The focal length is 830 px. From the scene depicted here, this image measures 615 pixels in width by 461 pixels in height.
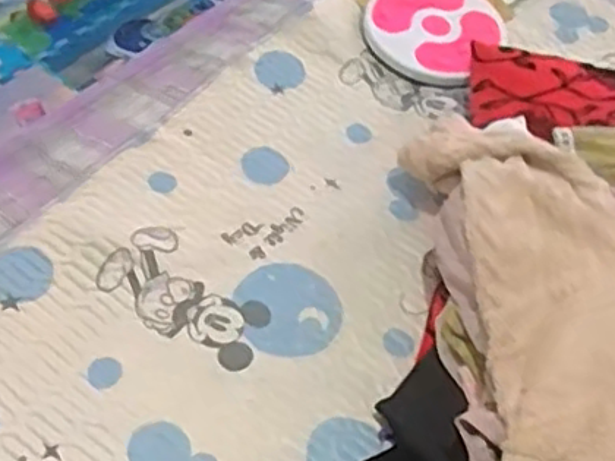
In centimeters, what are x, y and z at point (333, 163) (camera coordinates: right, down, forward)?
(3.9, -10.4, 128.5)

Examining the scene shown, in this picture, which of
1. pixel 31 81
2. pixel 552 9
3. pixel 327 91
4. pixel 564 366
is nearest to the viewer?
pixel 564 366

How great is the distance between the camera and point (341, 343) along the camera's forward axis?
3.622ft

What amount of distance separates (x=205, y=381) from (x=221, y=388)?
0.02 meters

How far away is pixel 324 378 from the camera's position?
1068 millimetres

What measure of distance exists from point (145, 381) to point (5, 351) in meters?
0.18

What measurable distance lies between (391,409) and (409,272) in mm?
219

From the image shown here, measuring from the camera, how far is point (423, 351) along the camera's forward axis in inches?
42.52

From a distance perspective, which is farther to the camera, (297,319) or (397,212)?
(397,212)

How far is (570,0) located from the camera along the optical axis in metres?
1.55

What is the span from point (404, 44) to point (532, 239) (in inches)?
21.17

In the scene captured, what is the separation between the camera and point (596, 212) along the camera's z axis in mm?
1006

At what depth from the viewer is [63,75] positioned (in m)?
1.91

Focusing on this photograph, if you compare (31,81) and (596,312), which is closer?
(596,312)

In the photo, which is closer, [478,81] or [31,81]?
[478,81]

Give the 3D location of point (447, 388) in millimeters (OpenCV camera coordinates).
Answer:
(170, 193, 1028)

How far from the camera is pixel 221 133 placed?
4.300 feet

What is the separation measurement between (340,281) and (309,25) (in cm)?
49.7

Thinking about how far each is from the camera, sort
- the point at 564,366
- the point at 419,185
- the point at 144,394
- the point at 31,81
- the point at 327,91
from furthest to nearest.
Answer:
the point at 31,81 > the point at 327,91 > the point at 419,185 > the point at 144,394 > the point at 564,366

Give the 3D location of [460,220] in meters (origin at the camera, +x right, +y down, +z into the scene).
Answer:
(0.195, -0.013, 1.070)

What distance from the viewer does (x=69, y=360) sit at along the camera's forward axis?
1.04 m

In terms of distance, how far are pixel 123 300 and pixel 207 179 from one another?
0.815 feet

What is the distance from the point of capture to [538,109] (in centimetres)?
123.7
